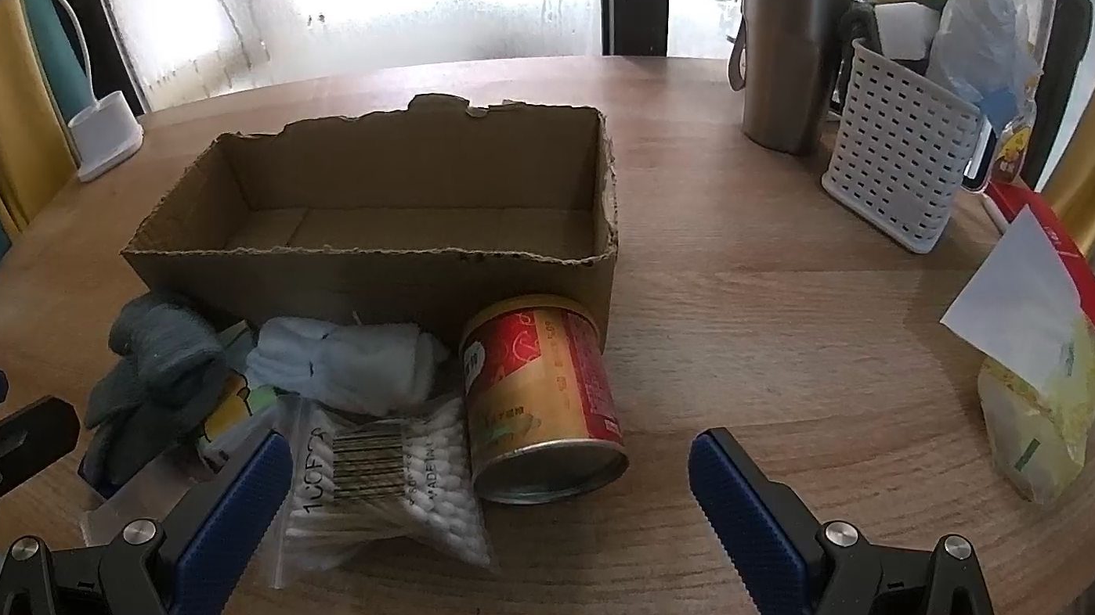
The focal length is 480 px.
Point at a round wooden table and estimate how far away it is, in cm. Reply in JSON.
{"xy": [771, 341], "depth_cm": 21.4}
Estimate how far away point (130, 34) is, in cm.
54.3
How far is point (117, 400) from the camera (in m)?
0.176
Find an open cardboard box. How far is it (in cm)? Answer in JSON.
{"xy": [372, 216], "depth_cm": 31.0}
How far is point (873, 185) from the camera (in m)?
0.243
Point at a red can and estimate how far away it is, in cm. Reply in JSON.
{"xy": [544, 396], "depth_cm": 15.1}
